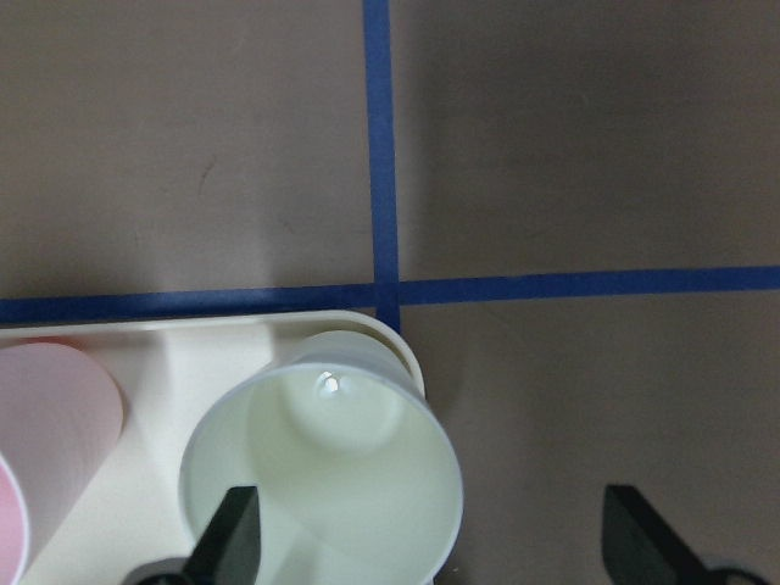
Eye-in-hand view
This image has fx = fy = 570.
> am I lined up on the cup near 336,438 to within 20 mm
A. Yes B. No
B
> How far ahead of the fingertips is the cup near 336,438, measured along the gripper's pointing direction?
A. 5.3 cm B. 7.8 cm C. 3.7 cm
B
